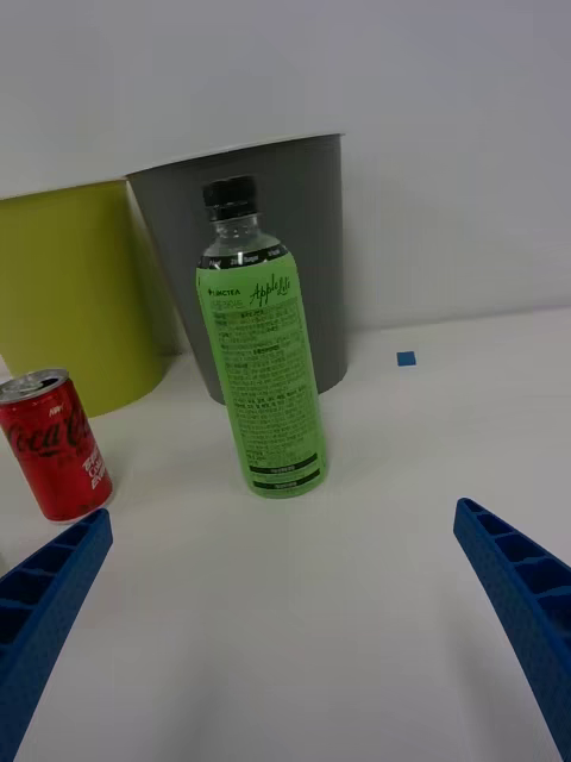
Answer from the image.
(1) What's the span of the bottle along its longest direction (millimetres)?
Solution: That's around 205 mm.
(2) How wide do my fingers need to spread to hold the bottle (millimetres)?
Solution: About 60 mm across.
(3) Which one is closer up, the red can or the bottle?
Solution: The bottle, I think.
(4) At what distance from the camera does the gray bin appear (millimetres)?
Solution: Maybe 372 mm.
